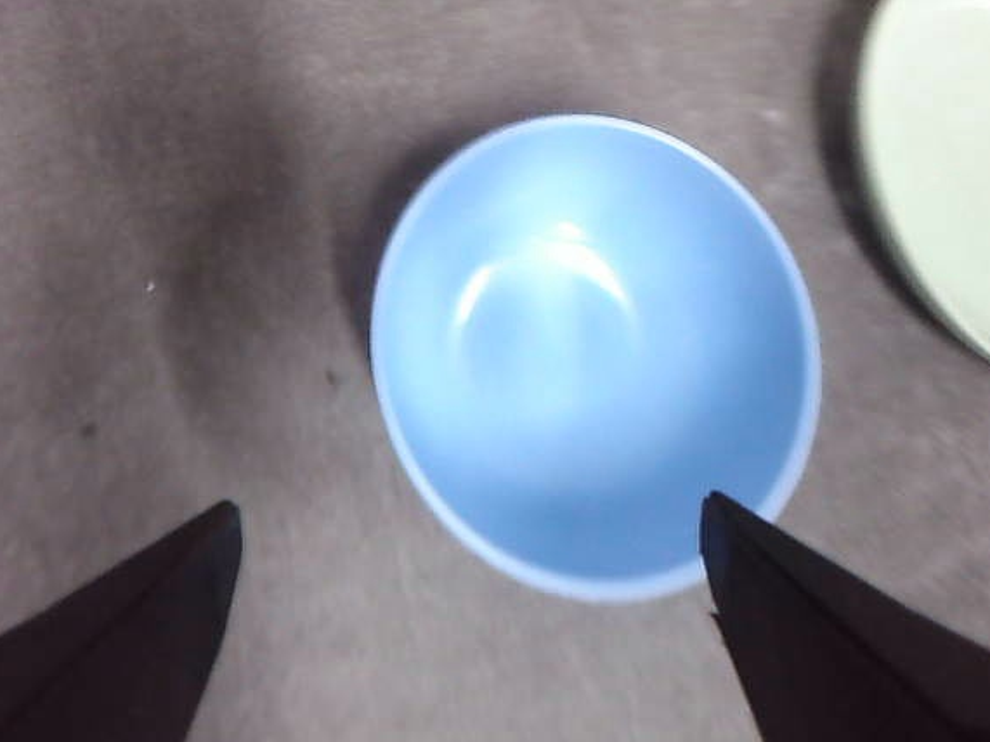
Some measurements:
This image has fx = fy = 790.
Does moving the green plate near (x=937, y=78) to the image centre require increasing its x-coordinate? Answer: No
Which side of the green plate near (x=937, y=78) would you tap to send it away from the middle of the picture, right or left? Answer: Left
